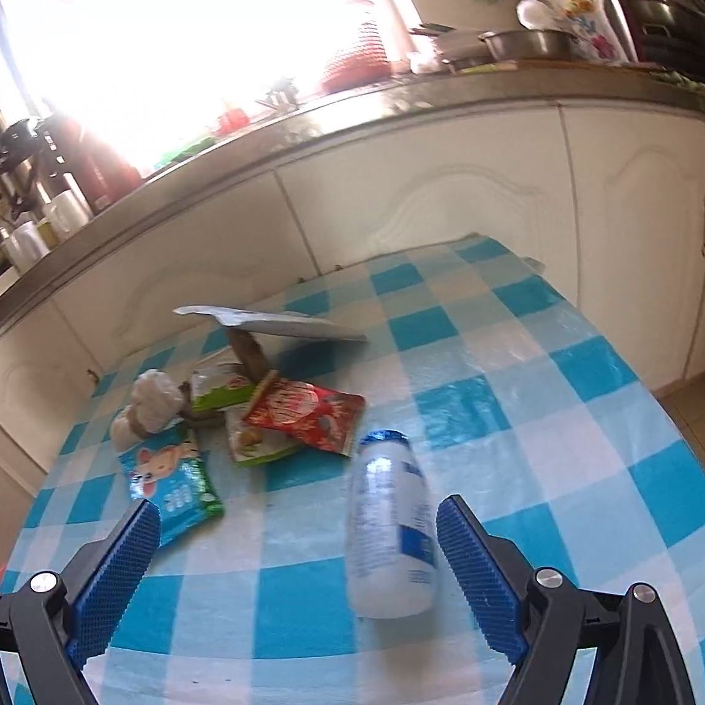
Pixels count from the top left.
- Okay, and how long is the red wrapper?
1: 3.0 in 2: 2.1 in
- 1: 3.0 in
